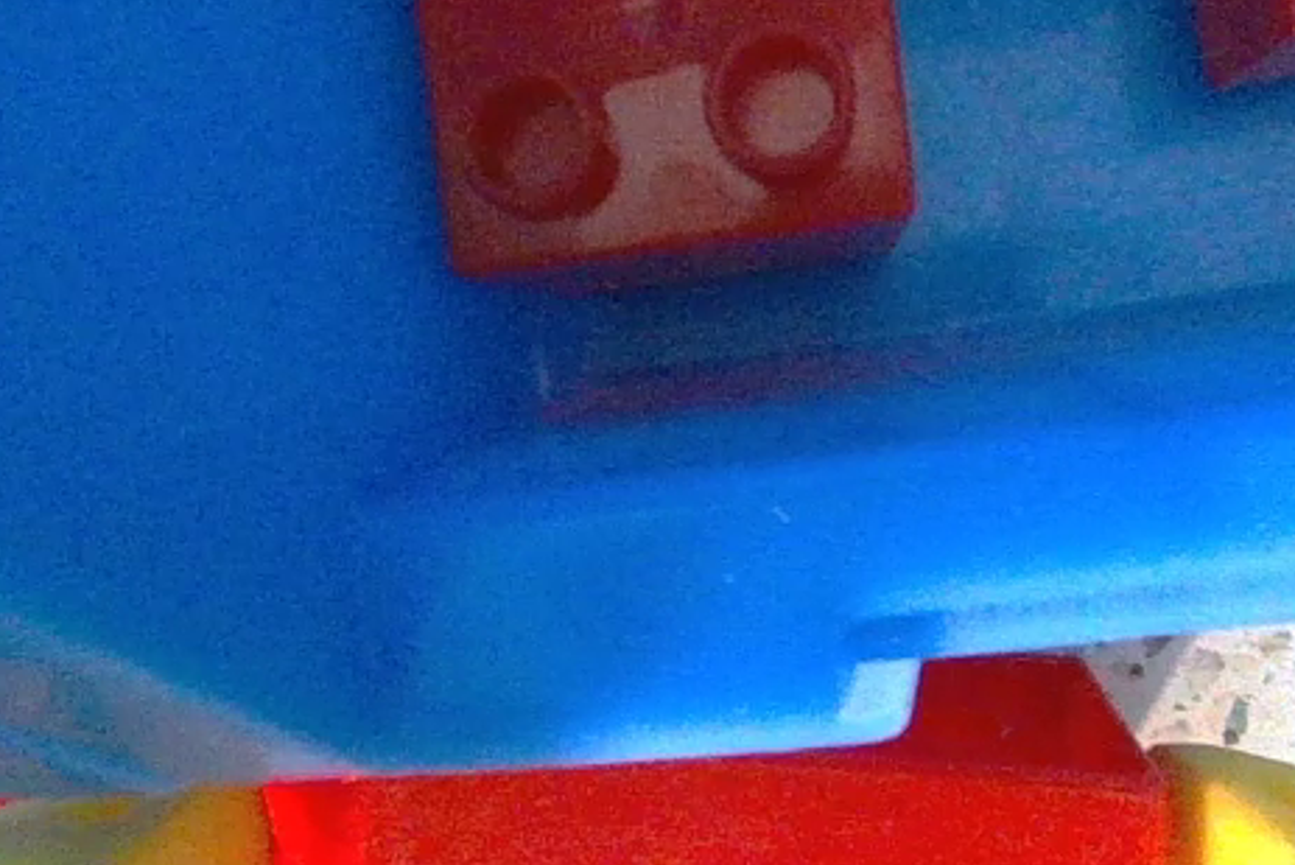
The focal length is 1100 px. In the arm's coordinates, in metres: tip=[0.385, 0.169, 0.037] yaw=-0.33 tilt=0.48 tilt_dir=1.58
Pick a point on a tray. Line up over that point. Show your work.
Tray: pixel (205, 278)
Going straight down, the gripper lands at: (697, 807)
Error right in the picture ≈ -0.016 m
Error up in the picture ≈ 0.041 m
Picture right, in the arm's axes = (cos(yaw), sin(yaw)) = (cos(-0.33), sin(-0.33)) = (0.946, -0.324)
Picture up, in the arm's axes = (-sin(yaw), cos(yaw)) = (0.324, 0.946)
Move = error right × picture right + error up × picture up = -0.016 × (0.946, -0.324) + 0.041 × (0.324, 0.946) = (-0.002, 0.044) m
Target = tip + move = (0.385, 0.169) + (-0.002, 0.044) = (0.383, 0.213) m
Length of the move = √((-0.002)² + 0.044²) = 0.044 m
Lined up to begin with (within 0.02 m)? 0.044 ≥ 0.02, so no
